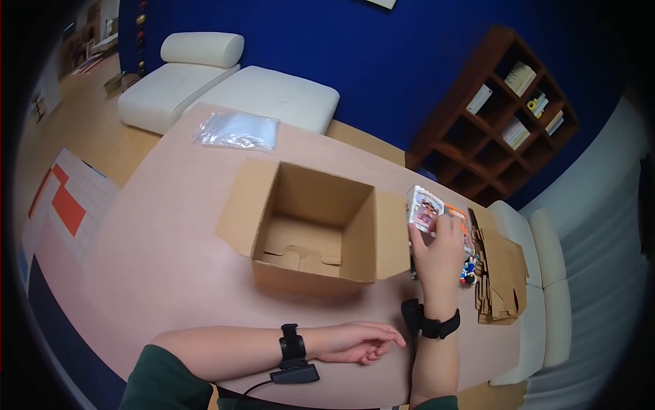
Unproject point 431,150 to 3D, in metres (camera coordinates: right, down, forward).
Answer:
(0.841, -0.488, 1.614)

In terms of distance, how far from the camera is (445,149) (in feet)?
5.033

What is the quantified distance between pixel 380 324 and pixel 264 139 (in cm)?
47.3

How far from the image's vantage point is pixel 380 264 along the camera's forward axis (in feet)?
0.843

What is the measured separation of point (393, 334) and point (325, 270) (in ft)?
0.564

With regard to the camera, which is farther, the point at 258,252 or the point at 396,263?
the point at 258,252

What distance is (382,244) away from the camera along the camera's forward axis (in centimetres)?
27.3

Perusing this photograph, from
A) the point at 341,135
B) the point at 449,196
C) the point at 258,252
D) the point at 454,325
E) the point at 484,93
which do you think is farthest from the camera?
the point at 341,135

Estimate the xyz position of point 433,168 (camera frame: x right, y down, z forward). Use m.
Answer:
(0.952, -0.372, 1.810)

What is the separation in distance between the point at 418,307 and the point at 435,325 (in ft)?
0.158

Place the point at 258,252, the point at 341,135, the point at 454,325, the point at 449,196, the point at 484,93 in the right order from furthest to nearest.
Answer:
1. the point at 341,135
2. the point at 484,93
3. the point at 449,196
4. the point at 258,252
5. the point at 454,325

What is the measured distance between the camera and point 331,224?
17.11 inches

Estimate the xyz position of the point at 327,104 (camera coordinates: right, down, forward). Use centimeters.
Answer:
(-4.8, -75.9, 142.9)

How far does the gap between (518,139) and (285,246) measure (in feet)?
6.672

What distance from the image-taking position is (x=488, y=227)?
0.556 m

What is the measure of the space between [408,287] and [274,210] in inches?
12.92

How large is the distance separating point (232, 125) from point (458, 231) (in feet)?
1.820

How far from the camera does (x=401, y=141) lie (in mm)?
1922

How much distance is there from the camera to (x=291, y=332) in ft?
0.879

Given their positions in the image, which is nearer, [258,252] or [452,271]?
[452,271]

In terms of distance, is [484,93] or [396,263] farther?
[484,93]

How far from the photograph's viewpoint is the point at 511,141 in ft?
4.169

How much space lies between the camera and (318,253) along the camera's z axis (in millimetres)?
390
